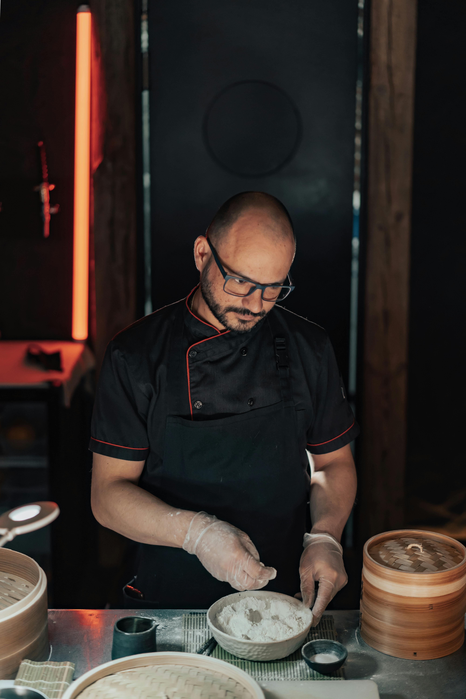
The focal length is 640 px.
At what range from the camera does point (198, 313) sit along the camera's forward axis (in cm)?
220

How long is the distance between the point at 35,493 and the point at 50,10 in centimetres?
260

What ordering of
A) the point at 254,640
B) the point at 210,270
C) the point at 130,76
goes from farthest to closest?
the point at 130,76 > the point at 210,270 > the point at 254,640

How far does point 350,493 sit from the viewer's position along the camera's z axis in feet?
7.13

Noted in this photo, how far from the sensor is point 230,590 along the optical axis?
2.09m

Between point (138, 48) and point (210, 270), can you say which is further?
point (138, 48)

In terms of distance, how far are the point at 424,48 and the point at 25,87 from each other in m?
2.17

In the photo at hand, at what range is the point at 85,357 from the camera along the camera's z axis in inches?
140

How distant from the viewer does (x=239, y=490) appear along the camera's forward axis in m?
2.09

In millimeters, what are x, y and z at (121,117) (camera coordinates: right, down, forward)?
(-588, -1221, 3357)

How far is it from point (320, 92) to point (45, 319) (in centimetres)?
198

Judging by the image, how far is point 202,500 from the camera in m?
2.08

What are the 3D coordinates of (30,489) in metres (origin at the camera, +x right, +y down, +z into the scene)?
(-1.09, 0.75, 3.41)

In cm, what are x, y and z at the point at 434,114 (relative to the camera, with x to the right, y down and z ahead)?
(110, -128, 348)

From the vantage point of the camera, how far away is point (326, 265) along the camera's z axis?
142 inches

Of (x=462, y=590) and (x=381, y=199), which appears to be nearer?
(x=462, y=590)

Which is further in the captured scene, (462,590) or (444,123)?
(444,123)

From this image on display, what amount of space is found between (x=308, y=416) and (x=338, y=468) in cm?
22

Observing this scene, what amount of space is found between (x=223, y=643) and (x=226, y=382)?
86 cm

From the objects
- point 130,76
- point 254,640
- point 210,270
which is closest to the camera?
point 254,640

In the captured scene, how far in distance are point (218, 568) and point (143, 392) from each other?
647 mm

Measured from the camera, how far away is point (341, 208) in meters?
3.55

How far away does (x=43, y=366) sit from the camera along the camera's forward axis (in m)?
3.42
